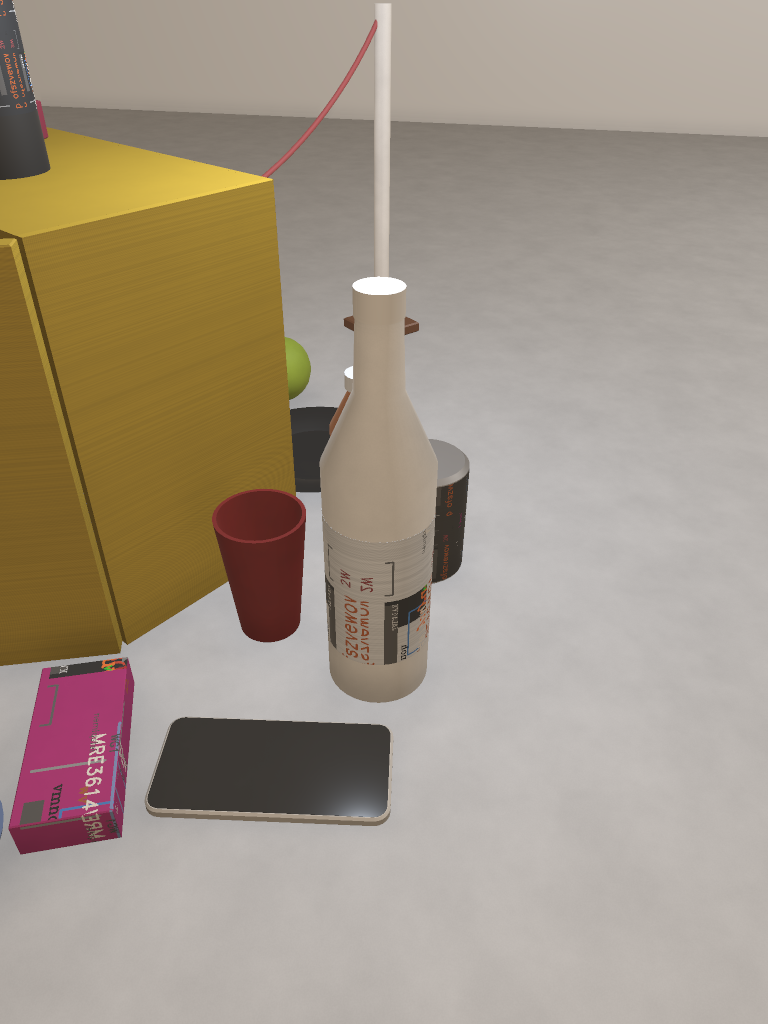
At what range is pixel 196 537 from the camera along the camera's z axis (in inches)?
24.96

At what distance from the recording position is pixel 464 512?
662 millimetres

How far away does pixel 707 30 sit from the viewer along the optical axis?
2.321m

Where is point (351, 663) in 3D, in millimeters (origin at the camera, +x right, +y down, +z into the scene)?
(-23, 109, 558)

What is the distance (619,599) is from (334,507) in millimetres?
307

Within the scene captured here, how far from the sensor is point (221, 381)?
0.589m

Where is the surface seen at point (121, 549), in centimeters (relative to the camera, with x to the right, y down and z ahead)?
(-19.6, 2.8, 57.8)

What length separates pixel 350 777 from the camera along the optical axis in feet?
1.682

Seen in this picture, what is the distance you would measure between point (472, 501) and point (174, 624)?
31.9cm

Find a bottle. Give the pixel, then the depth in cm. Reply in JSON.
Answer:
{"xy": [378, 512], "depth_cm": 47.4}

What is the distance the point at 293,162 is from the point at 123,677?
187.0 centimetres

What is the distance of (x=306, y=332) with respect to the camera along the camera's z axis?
1.143 meters

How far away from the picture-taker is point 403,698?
578 millimetres

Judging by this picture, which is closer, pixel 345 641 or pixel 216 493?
pixel 345 641

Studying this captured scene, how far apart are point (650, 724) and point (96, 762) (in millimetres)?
382

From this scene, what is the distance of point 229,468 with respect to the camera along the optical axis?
632mm

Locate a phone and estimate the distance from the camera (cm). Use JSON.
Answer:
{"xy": [273, 771], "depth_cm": 51.6}

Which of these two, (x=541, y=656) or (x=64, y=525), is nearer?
(x=64, y=525)

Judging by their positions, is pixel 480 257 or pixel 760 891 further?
pixel 480 257
